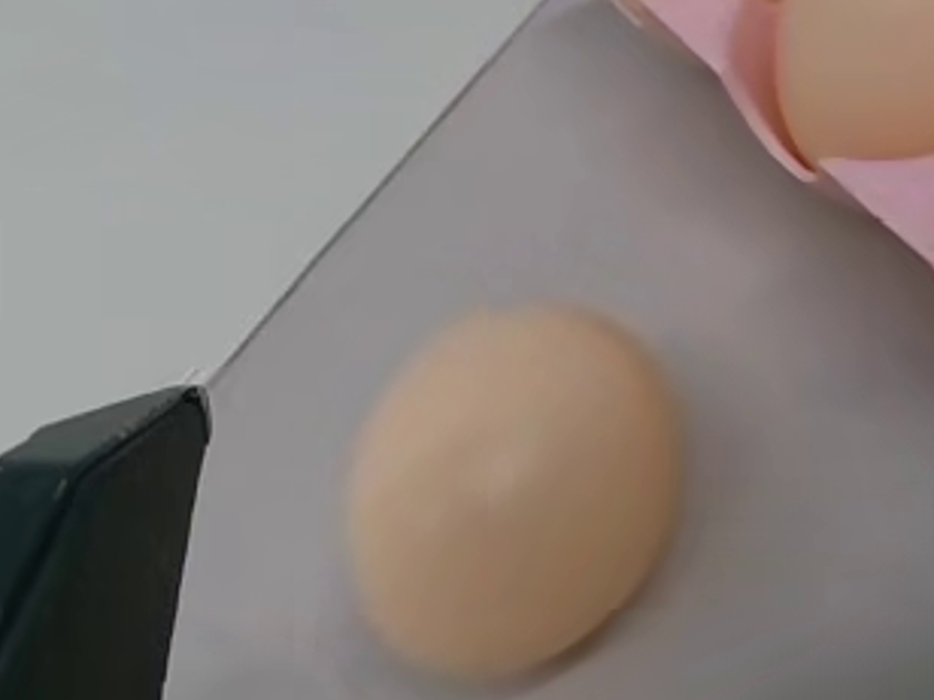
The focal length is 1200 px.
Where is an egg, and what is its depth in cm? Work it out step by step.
Position in the image: (514, 492)
Opposite edges: (515, 307), (515, 680)
Size in the image = 680 - 307 = 373 px
Actual size ≈ 4.5 cm
Distance from the camera = focal length * actual size / size in the image = 1200 * 4.5 / 373 = 14.5 cm
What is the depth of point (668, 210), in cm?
19.1
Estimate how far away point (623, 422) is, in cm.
14.0
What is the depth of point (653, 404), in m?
0.144
